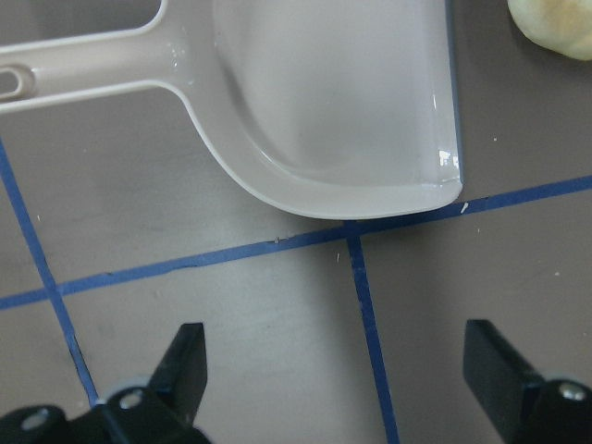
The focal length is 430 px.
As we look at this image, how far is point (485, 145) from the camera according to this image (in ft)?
0.985

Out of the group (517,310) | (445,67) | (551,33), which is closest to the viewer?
(551,33)

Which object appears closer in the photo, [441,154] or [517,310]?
[441,154]

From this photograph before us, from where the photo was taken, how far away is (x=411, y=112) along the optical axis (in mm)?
293

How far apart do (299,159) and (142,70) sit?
116 mm

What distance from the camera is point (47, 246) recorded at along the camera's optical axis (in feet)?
1.081

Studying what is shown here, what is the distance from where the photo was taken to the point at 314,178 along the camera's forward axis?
306 millimetres

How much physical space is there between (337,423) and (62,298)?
0.805 feet

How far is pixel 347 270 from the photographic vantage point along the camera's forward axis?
1.075 feet

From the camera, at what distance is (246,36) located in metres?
0.284

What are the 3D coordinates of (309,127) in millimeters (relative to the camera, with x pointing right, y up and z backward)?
(4, 64, -298)

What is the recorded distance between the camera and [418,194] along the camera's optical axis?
0.295 metres

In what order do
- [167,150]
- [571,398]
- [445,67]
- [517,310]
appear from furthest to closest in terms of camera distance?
[517,310]
[167,150]
[445,67]
[571,398]

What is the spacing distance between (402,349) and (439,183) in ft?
0.446

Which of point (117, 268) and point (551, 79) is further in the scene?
point (117, 268)

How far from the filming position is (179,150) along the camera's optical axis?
12.10 inches

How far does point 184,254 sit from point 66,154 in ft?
0.361

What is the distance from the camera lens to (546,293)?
1.075ft

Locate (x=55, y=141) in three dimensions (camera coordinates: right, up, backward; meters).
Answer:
(-0.177, 0.056, -0.308)

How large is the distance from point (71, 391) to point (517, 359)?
0.371 m

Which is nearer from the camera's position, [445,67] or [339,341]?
[445,67]

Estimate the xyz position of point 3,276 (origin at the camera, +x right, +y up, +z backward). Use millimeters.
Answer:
(-235, -43, -337)

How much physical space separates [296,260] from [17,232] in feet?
0.699
